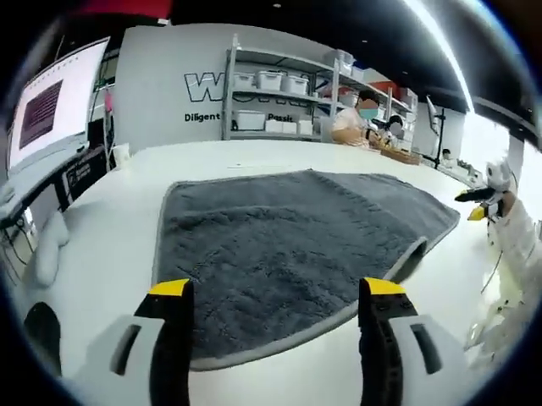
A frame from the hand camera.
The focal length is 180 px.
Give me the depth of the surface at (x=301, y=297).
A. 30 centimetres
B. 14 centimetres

B

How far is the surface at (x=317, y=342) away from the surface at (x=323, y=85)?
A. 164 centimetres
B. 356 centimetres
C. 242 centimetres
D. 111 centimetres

B

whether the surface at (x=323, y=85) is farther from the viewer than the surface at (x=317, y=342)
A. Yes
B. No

A

